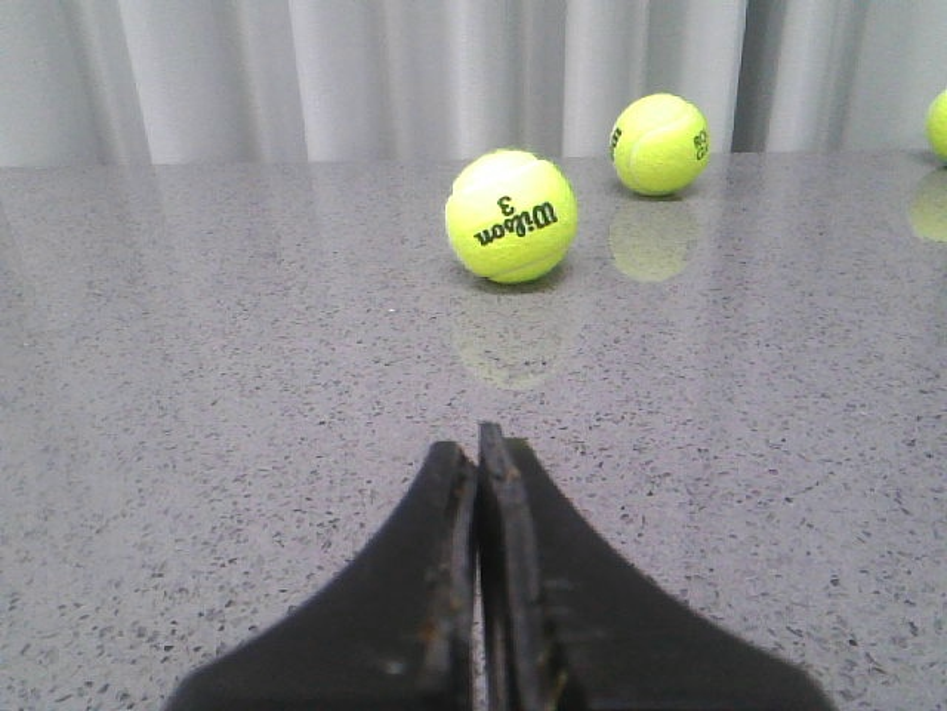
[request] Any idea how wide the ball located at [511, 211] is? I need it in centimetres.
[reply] About 6.6 centimetres.
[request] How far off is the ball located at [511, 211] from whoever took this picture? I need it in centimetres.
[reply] That's 35.5 centimetres.
